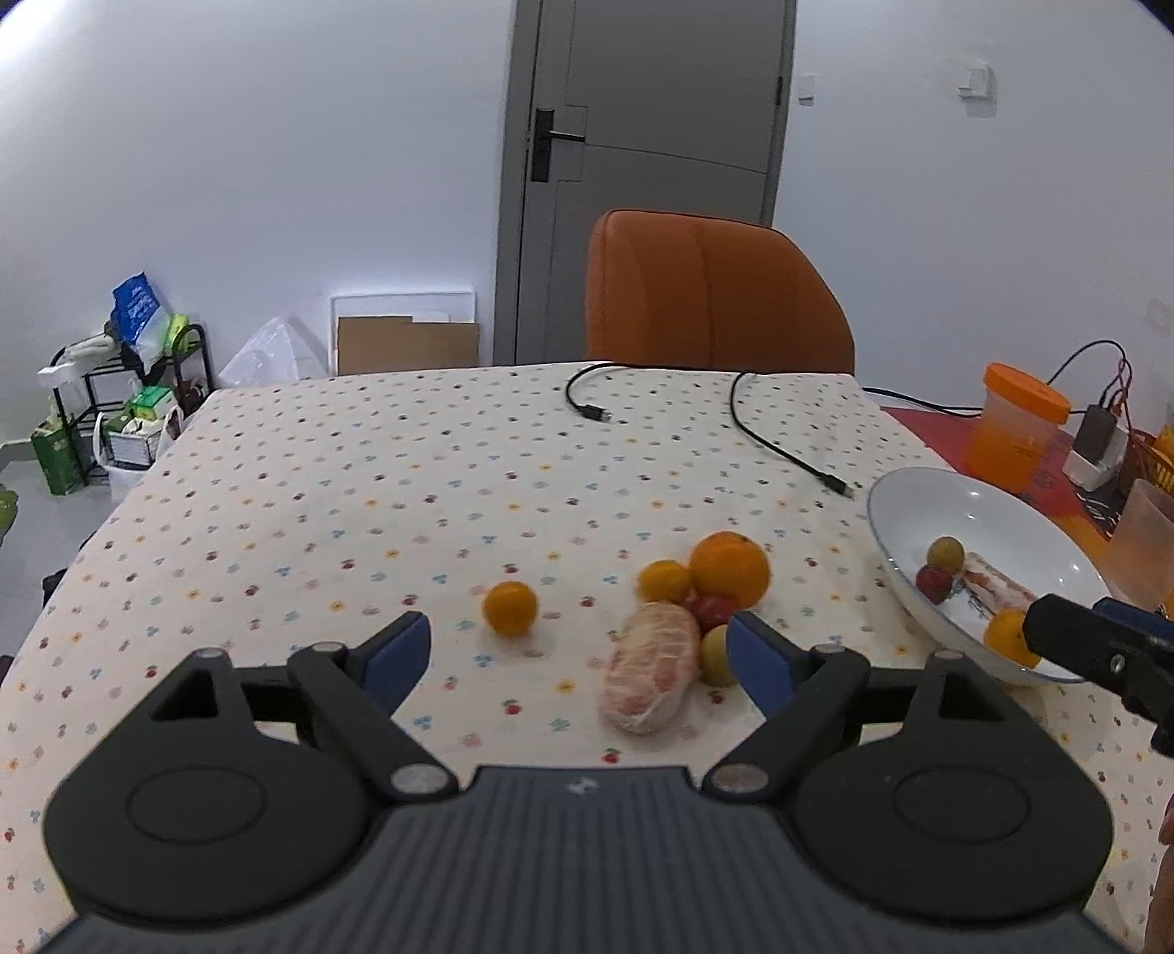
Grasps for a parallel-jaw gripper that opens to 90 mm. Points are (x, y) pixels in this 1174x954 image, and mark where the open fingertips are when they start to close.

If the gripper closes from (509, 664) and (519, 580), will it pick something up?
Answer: Yes

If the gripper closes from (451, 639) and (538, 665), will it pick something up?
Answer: No

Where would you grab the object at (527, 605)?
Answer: [[473, 603], [555, 625]]

